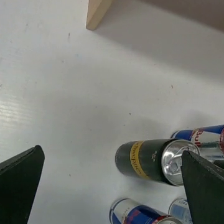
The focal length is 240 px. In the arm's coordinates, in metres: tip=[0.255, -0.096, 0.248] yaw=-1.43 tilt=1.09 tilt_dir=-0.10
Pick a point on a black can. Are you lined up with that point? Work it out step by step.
Black can: at (150, 160)
Where the gripper would land if lowered straight down: (50, 158)
Gap right in the image ≈ 0.097 m
Gap up in the image ≈ -0.002 m
Image right, in the arm's axes = (cos(yaw), sin(yaw)) = (cos(-1.43), sin(-1.43)) = (0.140, -0.990)
Image up, in the arm's axes = (-sin(yaw), cos(yaw)) = (0.990, 0.140)
Move = gap right × image right + gap up × image up = 0.097 × (0.140, -0.990) + (-0.002) × (0.990, 0.140) = (0.012, -0.096) m
Target = tip + move = (0.255, -0.096) + (0.012, -0.096) = (0.267, -0.192) m
Distance to move = √(0.012² + (-0.096)²) = 0.097 m
Lined up (within 0.02 m)? 0.097 ≥ 0.02, so no
